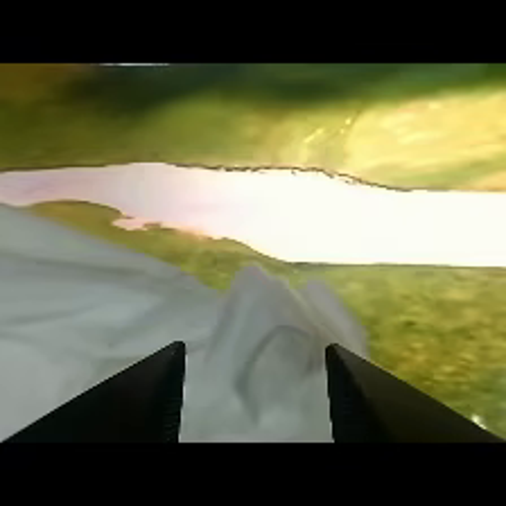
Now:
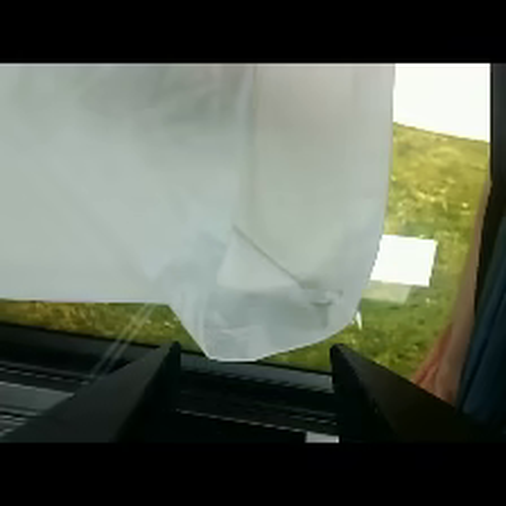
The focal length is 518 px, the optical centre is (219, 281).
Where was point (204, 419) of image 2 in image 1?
out of view
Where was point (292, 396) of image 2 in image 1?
out of view
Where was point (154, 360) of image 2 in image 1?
on the gripper
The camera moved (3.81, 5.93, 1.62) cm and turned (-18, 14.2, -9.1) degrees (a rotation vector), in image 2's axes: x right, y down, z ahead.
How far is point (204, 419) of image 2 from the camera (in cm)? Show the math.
Match in image 1: out of view, so can't triangulate
Depth ≈ 35.3 cm
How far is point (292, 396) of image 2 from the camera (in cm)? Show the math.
Match in image 1: out of view, so can't triangulate
Depth ≈ 33.8 cm
